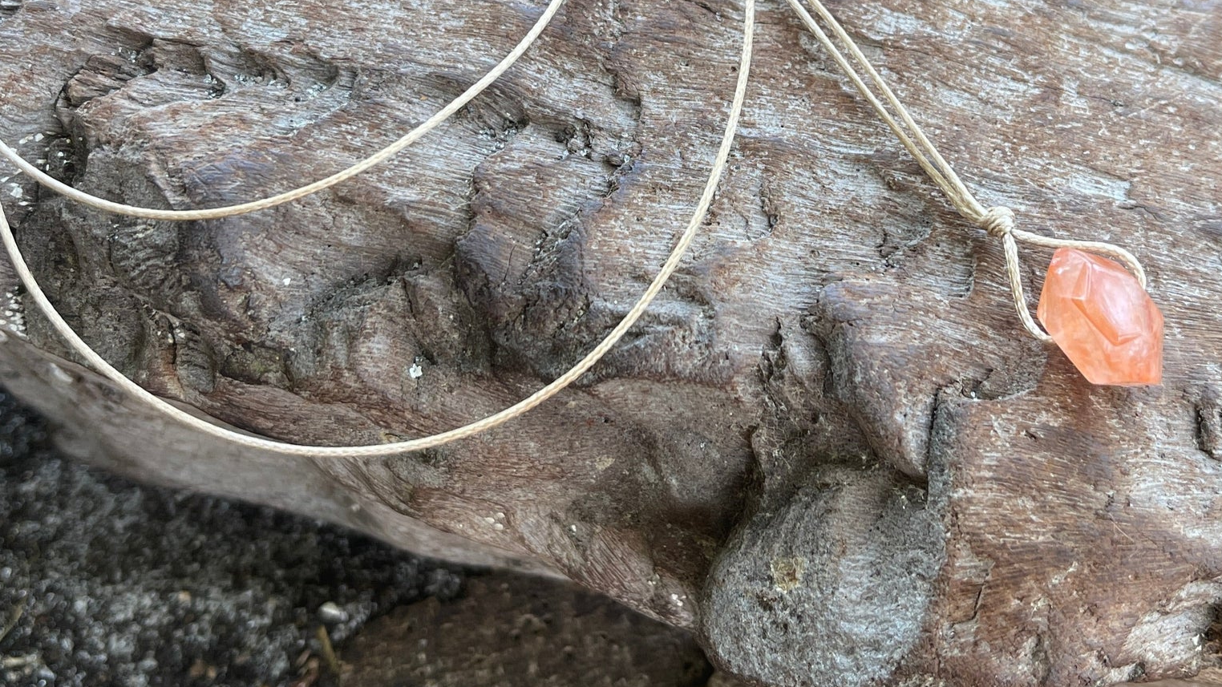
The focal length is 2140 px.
camera depth of the orange crystal pendant: 31.8 cm.
dist the orange crystal pendant seen at (1101,318) to the spot at (378,173): 11.1 cm.
distance from camera to the spot at (471,152): 33.4 cm.
